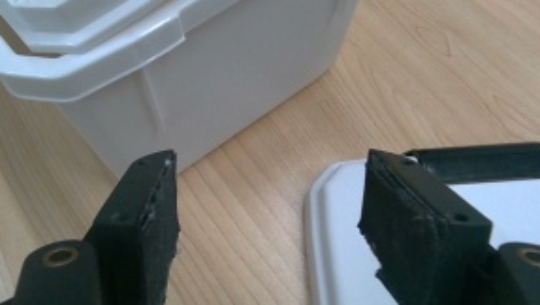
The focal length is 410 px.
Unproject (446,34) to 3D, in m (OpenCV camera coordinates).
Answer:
(0.121, -0.081, 0.293)

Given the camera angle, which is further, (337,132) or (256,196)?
(337,132)

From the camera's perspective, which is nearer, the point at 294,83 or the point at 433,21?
the point at 294,83

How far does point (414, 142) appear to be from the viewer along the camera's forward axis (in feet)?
0.834

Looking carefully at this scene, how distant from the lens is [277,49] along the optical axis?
192 mm

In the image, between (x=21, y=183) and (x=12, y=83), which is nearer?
(x=12, y=83)

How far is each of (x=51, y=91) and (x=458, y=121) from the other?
23.2cm

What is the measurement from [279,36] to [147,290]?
5.38 inches

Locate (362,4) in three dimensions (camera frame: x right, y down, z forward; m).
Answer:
(0.065, -0.106, 0.301)

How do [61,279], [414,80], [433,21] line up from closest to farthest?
[61,279] < [414,80] < [433,21]

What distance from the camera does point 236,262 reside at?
216 mm

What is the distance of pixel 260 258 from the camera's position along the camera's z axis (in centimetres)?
21.7

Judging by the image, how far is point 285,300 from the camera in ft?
0.686

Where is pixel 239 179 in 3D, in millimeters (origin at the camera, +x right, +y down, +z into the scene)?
(-18, 16, 236)

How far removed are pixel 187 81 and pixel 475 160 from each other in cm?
15.3

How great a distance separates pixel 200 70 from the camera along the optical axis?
0.160 m

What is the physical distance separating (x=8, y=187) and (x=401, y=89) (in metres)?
0.249

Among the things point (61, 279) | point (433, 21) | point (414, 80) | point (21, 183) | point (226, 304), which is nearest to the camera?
point (61, 279)

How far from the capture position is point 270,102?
0.778 ft

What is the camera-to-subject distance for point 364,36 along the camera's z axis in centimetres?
28.8

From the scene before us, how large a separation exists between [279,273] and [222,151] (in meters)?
0.078

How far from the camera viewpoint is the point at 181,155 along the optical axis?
212 mm

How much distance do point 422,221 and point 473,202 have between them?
0.487ft
